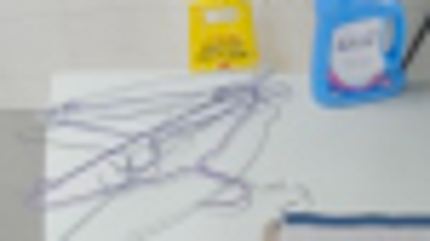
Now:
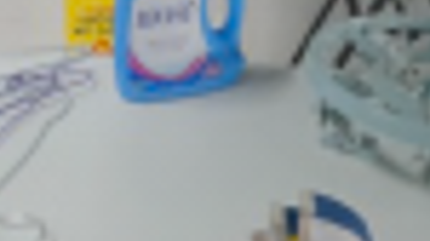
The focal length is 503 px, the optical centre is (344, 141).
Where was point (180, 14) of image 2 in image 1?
[367, 41]
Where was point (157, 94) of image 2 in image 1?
[348, 101]
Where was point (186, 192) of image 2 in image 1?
[393, 163]
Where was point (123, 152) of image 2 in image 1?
[337, 140]
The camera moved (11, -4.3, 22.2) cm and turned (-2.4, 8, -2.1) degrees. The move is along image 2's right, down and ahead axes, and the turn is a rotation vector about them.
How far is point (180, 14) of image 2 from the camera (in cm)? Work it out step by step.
In image 1: (367, 41)
Lens distortion: too large to triangulate
Depth by eye ≈ 49.7 cm
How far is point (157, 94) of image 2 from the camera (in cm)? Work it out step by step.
In image 1: (348, 101)
Lens distortion: too large to triangulate
Depth by eye ≈ 53.1 cm
